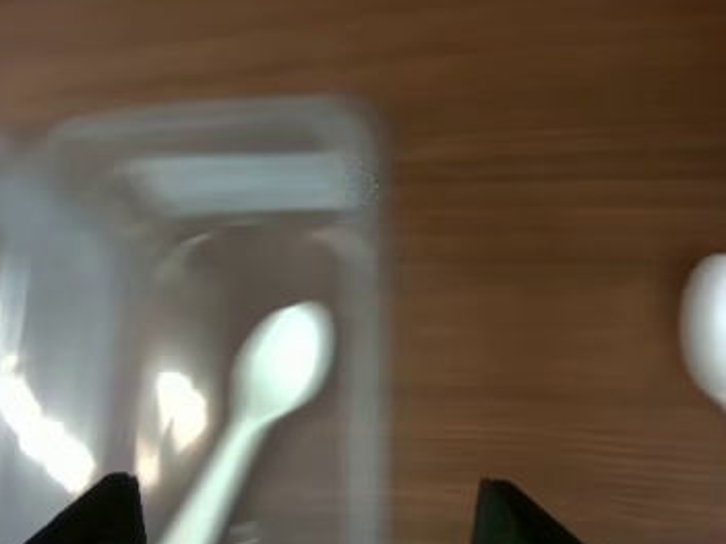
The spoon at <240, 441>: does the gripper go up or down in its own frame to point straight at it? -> Down
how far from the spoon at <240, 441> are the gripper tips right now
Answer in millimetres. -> Around 217 mm
